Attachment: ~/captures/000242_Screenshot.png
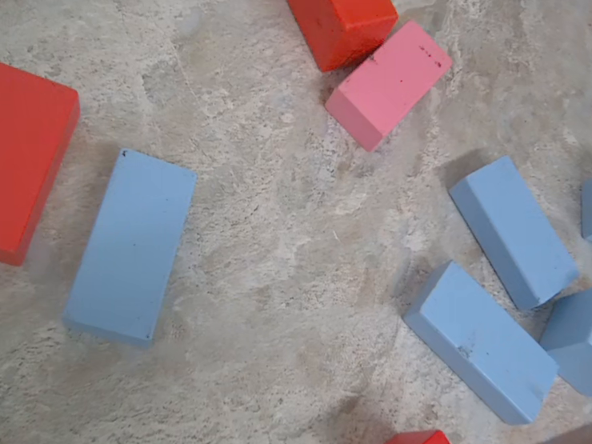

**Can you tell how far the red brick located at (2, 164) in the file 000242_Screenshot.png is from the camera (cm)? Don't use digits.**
seventeen centimetres

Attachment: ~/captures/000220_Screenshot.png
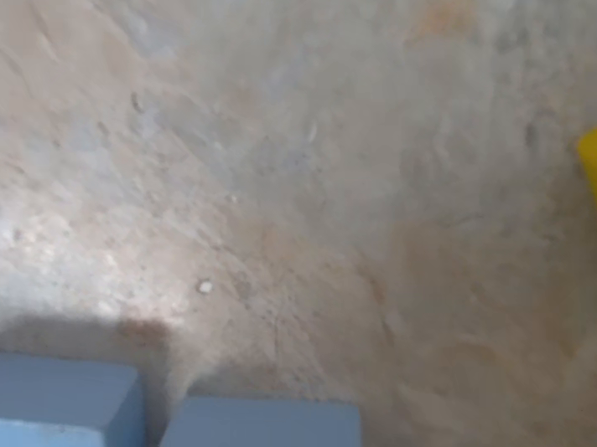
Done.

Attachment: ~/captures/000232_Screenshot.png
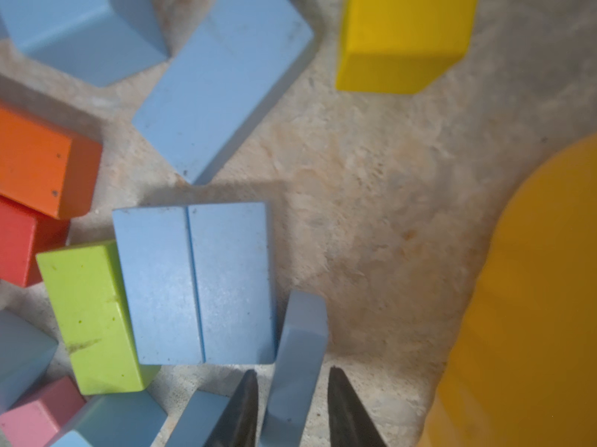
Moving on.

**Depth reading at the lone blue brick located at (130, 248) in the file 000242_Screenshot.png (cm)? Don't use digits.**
eighteen centimetres

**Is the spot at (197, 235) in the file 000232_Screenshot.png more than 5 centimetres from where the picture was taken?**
yes

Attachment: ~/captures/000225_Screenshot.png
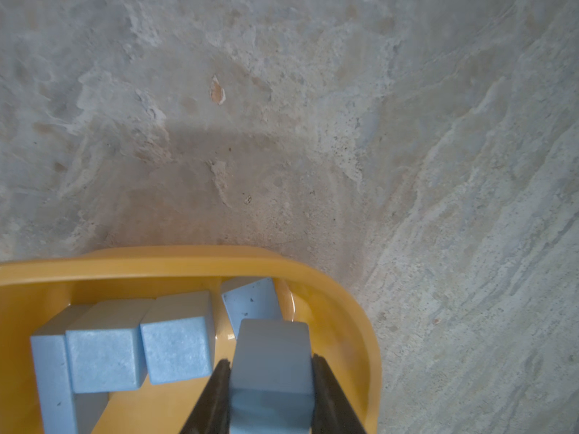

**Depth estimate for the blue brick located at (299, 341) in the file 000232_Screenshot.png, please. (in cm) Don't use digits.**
eight centimetres

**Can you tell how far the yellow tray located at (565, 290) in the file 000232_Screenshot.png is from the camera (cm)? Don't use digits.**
six centimetres

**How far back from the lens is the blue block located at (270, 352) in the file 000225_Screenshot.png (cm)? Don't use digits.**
eight centimetres

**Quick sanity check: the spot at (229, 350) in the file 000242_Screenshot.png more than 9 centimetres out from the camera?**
yes

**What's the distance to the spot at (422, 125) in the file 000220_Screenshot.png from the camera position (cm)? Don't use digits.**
seven centimetres

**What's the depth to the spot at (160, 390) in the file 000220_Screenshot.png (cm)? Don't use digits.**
nine centimetres

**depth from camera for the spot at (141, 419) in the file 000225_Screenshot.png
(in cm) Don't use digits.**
fourteen centimetres

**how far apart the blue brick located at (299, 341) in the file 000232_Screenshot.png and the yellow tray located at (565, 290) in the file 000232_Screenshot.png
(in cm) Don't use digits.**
seven centimetres

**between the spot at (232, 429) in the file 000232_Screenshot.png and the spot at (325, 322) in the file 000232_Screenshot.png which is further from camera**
the spot at (325, 322) in the file 000232_Screenshot.png

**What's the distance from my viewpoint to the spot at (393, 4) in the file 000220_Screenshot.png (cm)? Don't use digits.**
seven centimetres

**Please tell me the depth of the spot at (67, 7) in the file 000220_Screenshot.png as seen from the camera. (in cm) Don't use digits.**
seven centimetres

